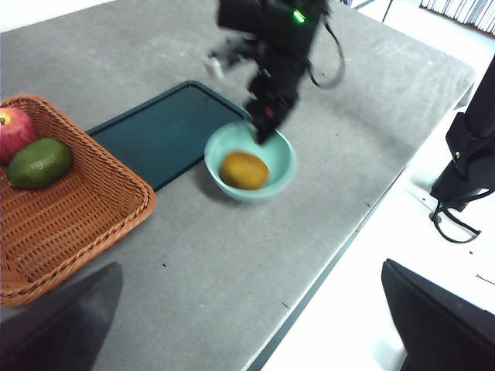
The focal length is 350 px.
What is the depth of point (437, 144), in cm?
67.6
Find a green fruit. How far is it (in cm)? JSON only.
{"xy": [39, 162], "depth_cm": 44.9}
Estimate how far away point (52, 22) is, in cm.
76.5
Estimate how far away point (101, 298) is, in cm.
10.7
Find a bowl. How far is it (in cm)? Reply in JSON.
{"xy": [282, 158], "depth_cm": 52.5}
